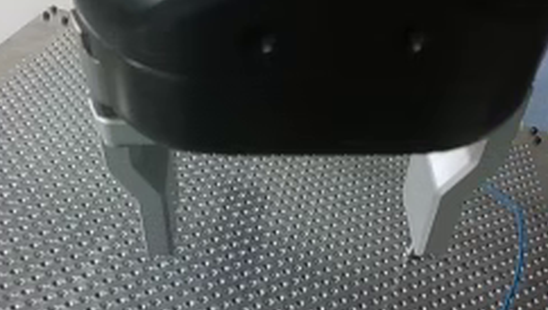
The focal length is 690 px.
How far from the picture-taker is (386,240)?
76.5 cm

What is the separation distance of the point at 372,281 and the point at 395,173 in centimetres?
22.5

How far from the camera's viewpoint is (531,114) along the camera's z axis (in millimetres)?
1267

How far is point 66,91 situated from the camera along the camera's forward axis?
899 millimetres

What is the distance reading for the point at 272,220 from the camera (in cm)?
75.4

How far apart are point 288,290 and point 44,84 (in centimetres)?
45.6

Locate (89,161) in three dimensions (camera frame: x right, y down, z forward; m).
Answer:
(-0.210, 0.007, 0.777)

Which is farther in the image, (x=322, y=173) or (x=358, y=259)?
(x=322, y=173)

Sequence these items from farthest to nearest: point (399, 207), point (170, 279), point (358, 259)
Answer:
point (399, 207) > point (358, 259) > point (170, 279)

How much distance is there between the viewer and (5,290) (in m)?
0.58

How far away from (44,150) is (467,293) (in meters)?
0.49

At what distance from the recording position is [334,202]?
31.79 inches

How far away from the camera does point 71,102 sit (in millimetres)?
875

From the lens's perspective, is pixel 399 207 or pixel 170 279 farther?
pixel 399 207

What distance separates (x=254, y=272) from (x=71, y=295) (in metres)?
0.18

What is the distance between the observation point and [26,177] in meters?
0.72

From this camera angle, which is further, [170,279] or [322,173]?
[322,173]

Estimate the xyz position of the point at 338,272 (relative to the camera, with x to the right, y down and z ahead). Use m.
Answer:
(0.066, 0.121, 0.701)

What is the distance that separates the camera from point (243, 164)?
83.4 cm

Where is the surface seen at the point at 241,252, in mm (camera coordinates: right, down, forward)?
(-33, 99, 695)

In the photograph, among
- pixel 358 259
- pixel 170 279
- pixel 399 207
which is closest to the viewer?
pixel 170 279

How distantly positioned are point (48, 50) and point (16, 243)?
1.388 ft

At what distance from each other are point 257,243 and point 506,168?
1.403 ft
